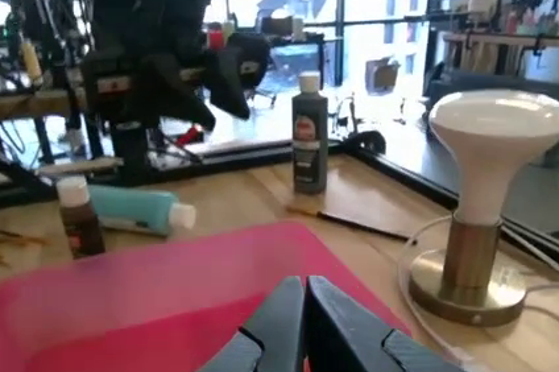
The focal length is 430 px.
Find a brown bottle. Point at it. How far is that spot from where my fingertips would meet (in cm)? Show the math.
Where the fingertips would meet: pixel (313, 298), depth ≈ 10.9 cm
Brown bottle: pixel (79, 217), depth ≈ 41.9 cm
Forward = object depth - fingertip depth = 41.9 - 10.9 = 31.0 cm
Right of the fingertips ≈ -19.8 cm
Down from the fingertips ≈ -2.7 cm
Distance = √(forward² + right² + down²) = √(31.0² + (-19.8)² + (-2.7)²) = 36.9 cm
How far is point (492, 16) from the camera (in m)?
3.423
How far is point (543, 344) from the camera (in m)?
0.328
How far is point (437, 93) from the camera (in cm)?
356.8
